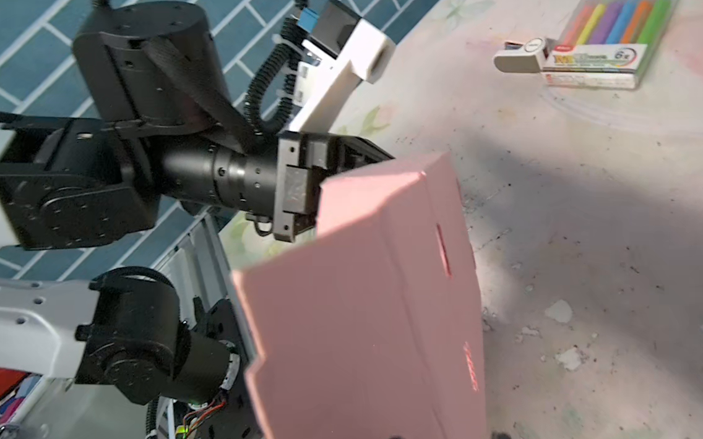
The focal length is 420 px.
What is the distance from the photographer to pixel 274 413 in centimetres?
7.8

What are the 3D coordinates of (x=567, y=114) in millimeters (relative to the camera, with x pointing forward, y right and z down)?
(393, 222, -101)

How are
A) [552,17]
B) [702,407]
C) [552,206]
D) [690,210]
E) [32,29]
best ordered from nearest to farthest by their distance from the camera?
[702,407]
[690,210]
[552,206]
[552,17]
[32,29]

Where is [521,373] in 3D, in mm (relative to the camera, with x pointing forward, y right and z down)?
(300, 130, 110)

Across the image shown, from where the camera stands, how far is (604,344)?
270 millimetres

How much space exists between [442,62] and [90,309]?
474mm

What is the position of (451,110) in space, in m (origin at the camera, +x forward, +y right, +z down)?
(0.512, 0.128, -0.128)

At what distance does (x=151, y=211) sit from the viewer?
0.32 metres

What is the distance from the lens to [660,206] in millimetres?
288

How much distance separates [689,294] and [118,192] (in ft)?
1.26

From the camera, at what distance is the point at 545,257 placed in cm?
33.2

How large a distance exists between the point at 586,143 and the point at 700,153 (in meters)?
0.09

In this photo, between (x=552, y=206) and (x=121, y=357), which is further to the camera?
(x=121, y=357)

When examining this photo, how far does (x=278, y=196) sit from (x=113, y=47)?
0.11 m

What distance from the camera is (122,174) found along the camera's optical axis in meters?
0.32

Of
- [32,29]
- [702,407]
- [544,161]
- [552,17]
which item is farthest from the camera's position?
[32,29]

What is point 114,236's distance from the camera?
32.5 cm

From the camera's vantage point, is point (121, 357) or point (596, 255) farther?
point (121, 357)

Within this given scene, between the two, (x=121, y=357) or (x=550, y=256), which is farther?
(x=121, y=357)

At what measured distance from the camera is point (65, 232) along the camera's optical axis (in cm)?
31.8

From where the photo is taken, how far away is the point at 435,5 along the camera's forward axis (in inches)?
26.61

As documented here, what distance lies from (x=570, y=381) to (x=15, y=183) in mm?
370

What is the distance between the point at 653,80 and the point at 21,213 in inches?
19.61
